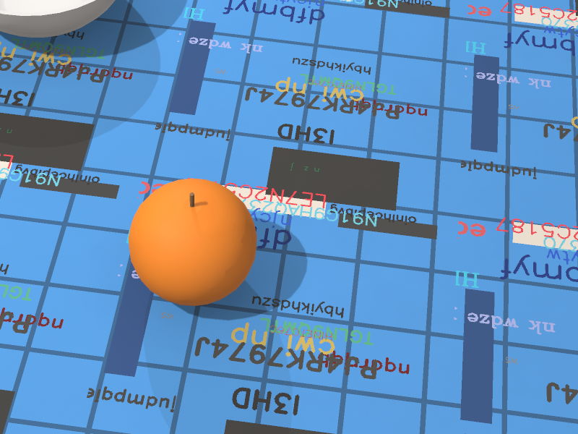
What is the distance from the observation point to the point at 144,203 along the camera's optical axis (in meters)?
0.69

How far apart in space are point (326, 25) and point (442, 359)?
283 mm

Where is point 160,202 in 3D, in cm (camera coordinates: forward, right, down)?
(68.1, -7.2, -0.8)

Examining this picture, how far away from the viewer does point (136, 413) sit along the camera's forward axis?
2.206 feet

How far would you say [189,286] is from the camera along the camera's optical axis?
67.6 centimetres

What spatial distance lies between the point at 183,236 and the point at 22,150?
6.74 inches

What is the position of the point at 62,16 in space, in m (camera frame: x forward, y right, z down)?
(0.796, -0.149, -0.131)

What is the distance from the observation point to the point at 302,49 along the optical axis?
33.62 inches

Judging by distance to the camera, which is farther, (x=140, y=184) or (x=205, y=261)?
(x=140, y=184)

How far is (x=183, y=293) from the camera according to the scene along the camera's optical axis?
681 mm

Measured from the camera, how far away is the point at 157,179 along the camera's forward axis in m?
0.78

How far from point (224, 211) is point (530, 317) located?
0.20 metres

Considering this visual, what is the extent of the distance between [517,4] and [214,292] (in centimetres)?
35.7

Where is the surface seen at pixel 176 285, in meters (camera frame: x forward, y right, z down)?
(0.676, -0.063, 0.038)

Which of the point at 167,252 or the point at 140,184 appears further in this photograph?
the point at 140,184

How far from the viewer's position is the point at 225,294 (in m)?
0.69

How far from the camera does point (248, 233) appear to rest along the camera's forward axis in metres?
0.69

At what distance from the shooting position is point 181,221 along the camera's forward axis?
671mm

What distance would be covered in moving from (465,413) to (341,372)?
0.07m

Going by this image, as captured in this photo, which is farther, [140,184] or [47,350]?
[140,184]

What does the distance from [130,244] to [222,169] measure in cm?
11.3
